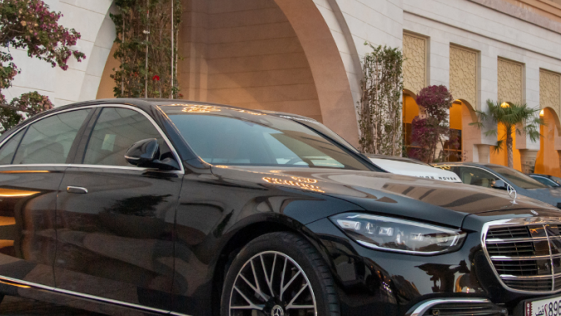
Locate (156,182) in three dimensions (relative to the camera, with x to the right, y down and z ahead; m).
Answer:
(-0.66, 0.13, 3.81)

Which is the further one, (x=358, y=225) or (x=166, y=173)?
(x=166, y=173)

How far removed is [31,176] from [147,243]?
130cm

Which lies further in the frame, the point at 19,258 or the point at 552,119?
the point at 552,119

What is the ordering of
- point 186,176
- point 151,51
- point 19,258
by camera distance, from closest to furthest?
point 186,176, point 19,258, point 151,51

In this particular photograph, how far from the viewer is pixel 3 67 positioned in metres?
8.44

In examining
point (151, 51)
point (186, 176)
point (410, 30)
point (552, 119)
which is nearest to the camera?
point (186, 176)

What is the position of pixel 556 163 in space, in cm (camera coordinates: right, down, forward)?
(1518, 25, 3745)

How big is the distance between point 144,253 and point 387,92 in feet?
53.7

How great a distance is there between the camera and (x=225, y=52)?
21944 mm

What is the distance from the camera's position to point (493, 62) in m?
28.5

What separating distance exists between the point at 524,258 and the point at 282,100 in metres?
18.5

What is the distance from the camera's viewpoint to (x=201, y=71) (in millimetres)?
21800

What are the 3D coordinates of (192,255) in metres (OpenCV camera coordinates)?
(-0.44, 0.49, 3.50)

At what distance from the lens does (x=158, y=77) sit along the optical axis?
12485 millimetres

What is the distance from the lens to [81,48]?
454 inches

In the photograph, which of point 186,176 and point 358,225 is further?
point 186,176

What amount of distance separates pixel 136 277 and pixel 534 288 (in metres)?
2.04

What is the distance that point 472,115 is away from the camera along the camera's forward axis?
27837mm

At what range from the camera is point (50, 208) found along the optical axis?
4.30 meters

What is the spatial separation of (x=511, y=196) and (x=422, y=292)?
106 centimetres

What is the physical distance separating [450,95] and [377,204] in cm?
1940

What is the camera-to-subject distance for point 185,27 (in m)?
21.3
